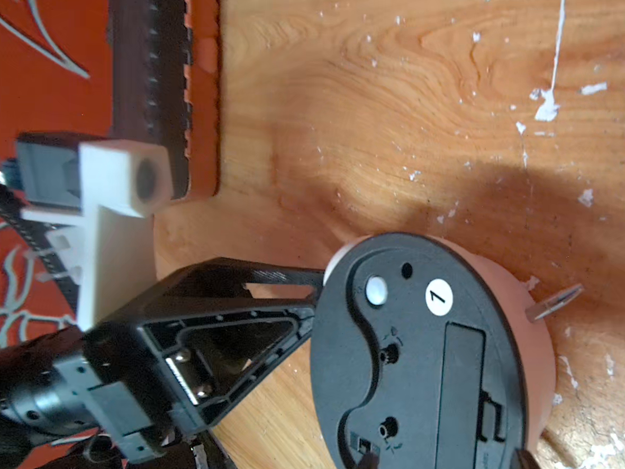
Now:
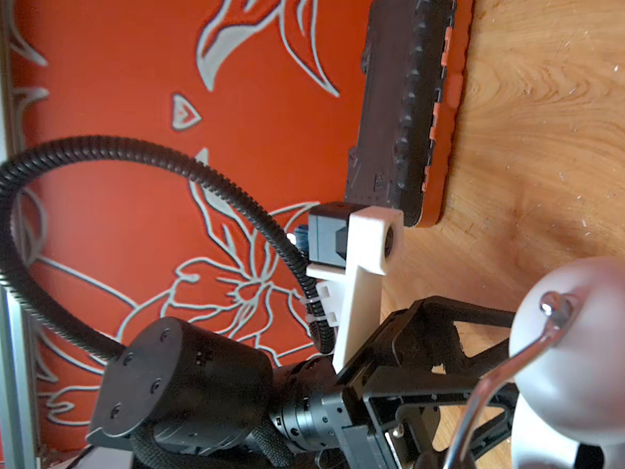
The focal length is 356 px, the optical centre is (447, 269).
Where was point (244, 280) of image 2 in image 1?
out of view
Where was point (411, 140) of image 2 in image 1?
[161, 103]
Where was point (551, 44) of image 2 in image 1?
[278, 0]
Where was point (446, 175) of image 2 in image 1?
[216, 143]
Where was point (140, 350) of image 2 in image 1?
moved
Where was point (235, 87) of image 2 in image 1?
out of view
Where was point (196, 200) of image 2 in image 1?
out of view
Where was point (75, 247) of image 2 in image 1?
out of view
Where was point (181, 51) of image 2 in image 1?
out of view
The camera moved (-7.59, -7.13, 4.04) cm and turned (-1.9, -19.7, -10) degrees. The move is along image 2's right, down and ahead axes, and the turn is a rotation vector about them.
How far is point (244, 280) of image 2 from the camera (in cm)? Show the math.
Same point in image 1: out of view, so can't triangulate
Depth: about 58.2 cm
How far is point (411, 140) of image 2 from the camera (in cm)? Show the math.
Same point in image 1: (161, 103)
Lens distortion: small, but non-square pixels can throw off triangulation
Depth: about 35.1 cm
